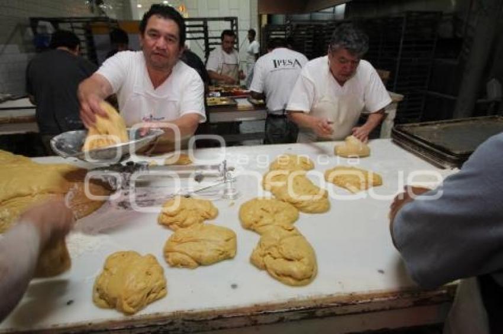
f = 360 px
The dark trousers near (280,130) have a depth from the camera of 3.28 m.
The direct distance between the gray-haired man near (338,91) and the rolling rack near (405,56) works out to 2.79 m.
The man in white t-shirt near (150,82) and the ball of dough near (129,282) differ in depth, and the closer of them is the ball of dough.
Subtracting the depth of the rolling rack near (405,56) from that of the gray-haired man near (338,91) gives -2.27 m.
